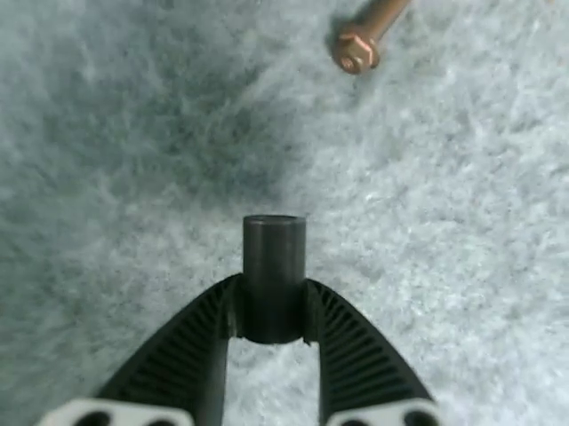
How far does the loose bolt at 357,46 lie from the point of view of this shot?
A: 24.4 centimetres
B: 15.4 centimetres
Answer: B
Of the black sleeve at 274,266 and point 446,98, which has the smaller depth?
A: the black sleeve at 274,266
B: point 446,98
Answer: A
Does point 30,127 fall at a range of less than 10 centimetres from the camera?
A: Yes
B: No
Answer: B
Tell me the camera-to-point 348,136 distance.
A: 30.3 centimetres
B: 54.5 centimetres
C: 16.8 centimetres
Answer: C
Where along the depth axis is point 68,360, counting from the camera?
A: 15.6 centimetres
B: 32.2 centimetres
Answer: A
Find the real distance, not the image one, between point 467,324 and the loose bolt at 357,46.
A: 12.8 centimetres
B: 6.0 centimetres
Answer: A
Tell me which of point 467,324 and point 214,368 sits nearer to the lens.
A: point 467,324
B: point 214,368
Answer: B
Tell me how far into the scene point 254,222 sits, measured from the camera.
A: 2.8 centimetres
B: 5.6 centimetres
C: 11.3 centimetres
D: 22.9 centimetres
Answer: C
